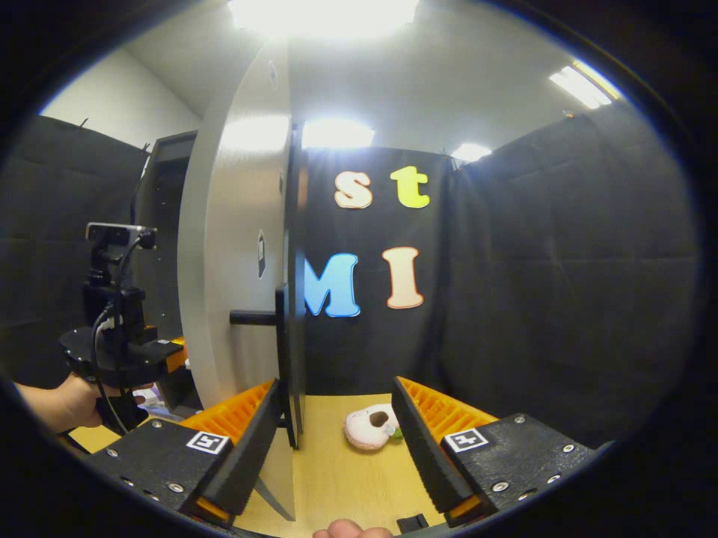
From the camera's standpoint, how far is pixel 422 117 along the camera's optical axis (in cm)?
174.3

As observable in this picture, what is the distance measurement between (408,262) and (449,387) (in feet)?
2.132

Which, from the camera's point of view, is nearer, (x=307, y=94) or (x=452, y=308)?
(x=452, y=308)

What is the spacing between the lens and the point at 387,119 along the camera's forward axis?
1.837m

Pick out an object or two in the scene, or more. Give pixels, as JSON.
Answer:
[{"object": "handle", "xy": [284, 359]}]

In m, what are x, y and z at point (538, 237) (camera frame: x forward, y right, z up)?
(0.655, 0.631, 0.128)

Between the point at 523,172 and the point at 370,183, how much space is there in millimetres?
687

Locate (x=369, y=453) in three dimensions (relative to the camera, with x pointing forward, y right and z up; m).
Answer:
(0.474, 0.048, -0.579)

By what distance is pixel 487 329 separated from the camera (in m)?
0.800

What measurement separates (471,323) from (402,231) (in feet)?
1.726

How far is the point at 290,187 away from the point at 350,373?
798 millimetres

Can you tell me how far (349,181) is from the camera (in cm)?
103.7

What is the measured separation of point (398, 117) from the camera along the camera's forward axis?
179.3 cm

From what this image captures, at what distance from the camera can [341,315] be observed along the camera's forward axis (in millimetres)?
900

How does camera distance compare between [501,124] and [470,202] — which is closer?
[470,202]

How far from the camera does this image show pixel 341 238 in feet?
3.175

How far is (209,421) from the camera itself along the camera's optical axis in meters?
0.073

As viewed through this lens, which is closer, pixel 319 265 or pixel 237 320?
pixel 237 320
